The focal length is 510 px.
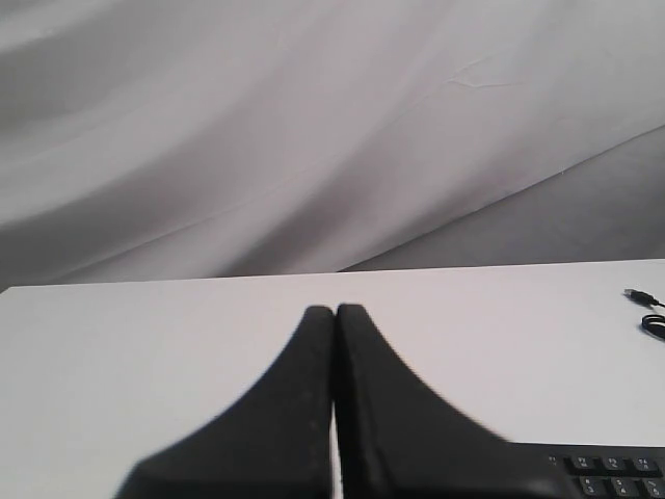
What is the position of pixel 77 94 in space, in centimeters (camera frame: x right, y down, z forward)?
(-33.3, -17.4, 68.0)

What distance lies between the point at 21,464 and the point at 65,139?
0.472 meters

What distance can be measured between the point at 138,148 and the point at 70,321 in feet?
0.876

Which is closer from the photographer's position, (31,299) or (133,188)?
(31,299)

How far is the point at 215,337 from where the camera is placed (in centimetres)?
47.9

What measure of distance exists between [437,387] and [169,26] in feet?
1.725

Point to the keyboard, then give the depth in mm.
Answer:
(613, 470), 261 mm

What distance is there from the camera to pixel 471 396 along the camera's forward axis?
1.178ft

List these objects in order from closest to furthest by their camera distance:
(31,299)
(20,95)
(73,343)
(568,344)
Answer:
(568,344), (73,343), (31,299), (20,95)

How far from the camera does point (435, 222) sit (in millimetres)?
726

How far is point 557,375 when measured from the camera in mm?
367

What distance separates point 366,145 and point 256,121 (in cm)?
14.7

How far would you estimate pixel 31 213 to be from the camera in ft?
2.397

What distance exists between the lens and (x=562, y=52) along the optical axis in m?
0.619

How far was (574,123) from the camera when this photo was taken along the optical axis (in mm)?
655

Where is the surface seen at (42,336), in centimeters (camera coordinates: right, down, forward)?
(-28.3, 10.8, 50.7)

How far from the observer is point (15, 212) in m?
0.725

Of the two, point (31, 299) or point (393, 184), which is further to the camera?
point (393, 184)
